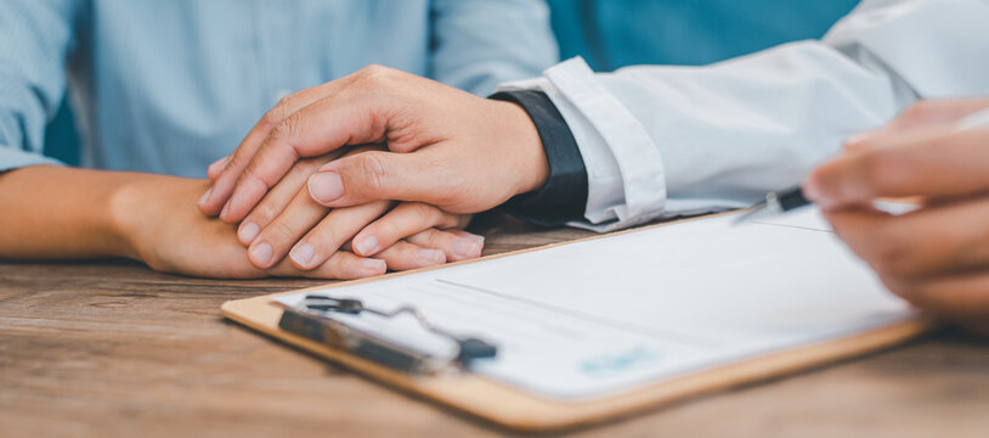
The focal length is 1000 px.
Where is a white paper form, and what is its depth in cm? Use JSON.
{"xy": [643, 301], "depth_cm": 46.7}
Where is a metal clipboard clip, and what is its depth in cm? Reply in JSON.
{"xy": [373, 346], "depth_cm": 41.4}
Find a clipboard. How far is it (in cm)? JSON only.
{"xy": [563, 410], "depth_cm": 36.5}
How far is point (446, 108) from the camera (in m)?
0.674
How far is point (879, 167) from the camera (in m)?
0.400
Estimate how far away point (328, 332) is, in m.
0.436
